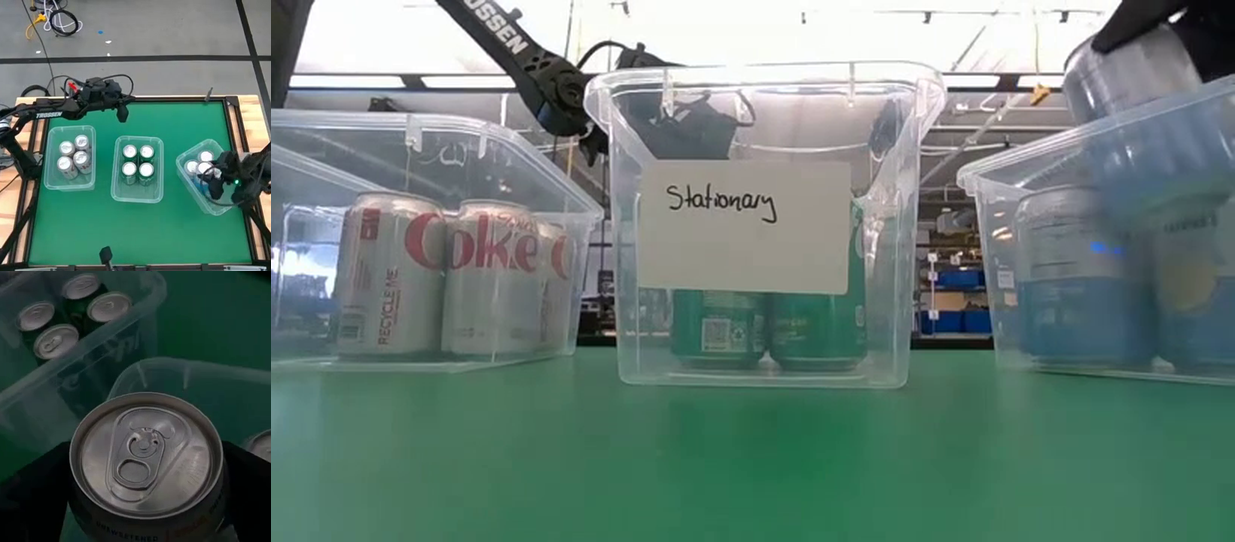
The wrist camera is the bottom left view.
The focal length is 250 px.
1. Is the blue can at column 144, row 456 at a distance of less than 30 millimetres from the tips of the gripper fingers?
yes
